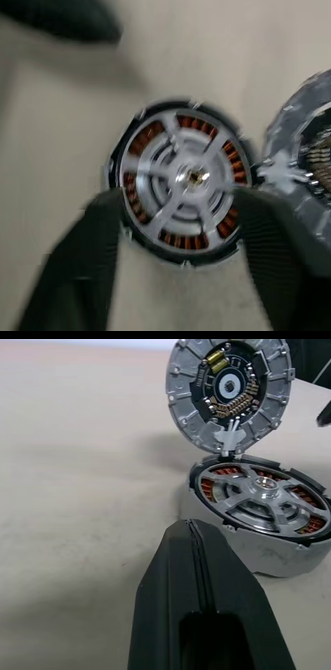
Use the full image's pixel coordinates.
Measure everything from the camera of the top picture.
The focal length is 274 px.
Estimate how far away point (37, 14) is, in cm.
11.3
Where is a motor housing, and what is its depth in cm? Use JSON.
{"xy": [137, 148], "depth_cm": 15.0}
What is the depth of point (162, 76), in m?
0.193
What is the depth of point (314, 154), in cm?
14.4
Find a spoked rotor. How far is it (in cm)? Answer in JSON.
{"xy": [186, 177], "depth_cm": 14.9}
